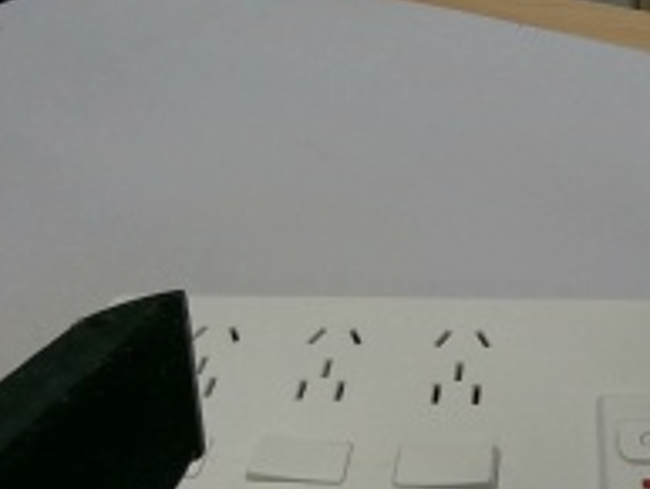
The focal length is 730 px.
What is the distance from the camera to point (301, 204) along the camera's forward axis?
35.9 centimetres

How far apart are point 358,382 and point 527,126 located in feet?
0.649

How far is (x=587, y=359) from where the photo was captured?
8.72 inches

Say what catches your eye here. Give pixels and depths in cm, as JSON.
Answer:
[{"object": "strip", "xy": [436, 426], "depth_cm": 21.6}]

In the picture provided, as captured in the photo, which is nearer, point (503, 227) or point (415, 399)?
point (415, 399)

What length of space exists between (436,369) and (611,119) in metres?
0.201

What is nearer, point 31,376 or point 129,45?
point 31,376

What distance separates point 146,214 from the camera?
378mm

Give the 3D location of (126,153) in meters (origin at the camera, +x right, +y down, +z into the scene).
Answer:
(-0.104, -0.049, 0.425)

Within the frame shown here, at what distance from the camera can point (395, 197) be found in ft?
1.141

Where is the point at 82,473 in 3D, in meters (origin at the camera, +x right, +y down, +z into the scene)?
(-0.023, 0.022, 0.075)

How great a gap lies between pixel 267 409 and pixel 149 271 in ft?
0.413

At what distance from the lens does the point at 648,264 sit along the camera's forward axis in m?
0.280

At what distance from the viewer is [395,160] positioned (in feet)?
1.223

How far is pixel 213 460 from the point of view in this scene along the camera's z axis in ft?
0.743

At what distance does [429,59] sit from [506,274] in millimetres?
201

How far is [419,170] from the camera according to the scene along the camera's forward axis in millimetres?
362

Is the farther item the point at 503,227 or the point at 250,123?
the point at 250,123
